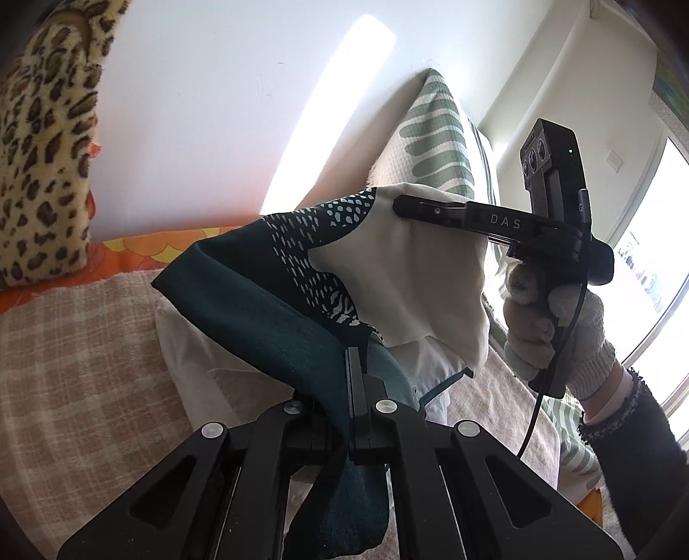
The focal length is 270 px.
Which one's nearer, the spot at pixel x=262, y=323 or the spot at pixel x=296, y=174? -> The closer one is the spot at pixel x=262, y=323.
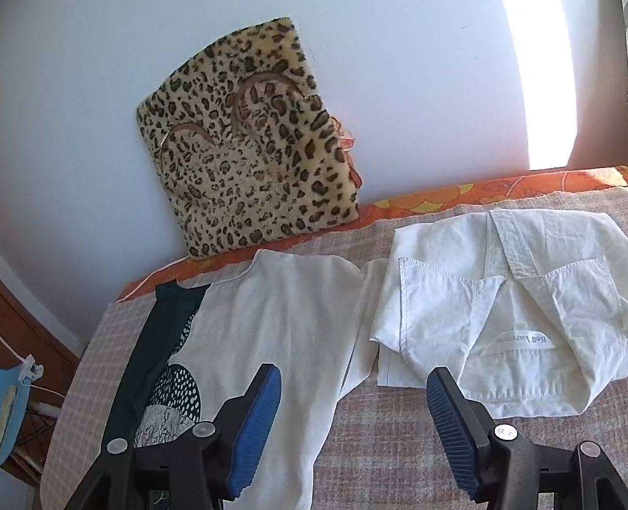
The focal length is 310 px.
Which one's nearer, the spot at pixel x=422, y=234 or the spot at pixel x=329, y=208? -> The closer one is the spot at pixel x=422, y=234.
